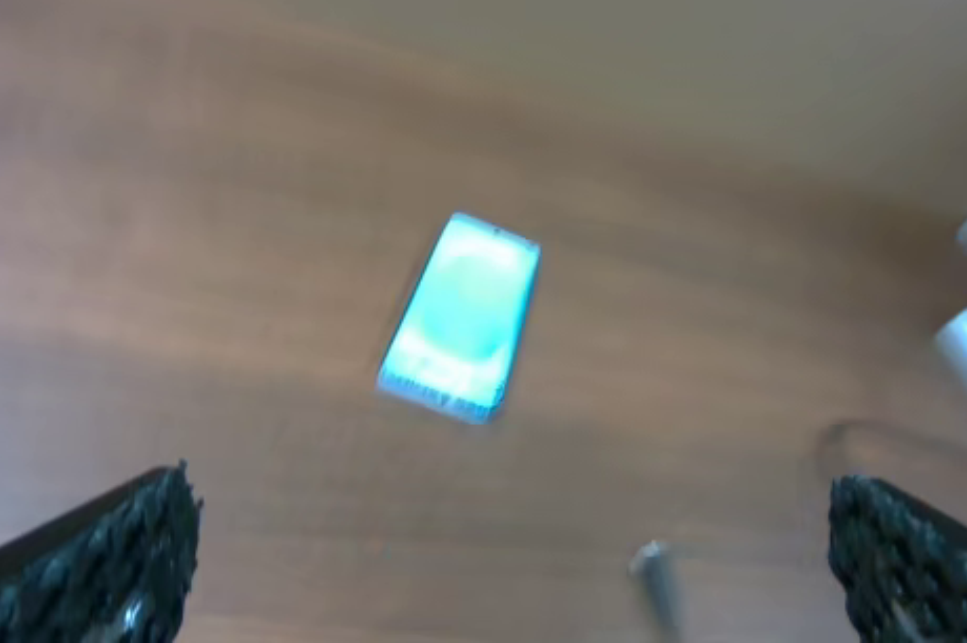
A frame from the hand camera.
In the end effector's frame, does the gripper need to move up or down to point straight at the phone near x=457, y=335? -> Down.
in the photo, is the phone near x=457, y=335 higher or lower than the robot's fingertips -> Higher.
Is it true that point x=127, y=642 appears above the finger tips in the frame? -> No.
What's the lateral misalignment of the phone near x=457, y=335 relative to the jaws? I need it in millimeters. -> 40 mm to the left.
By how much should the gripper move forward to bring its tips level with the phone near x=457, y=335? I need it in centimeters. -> 26.0 cm.
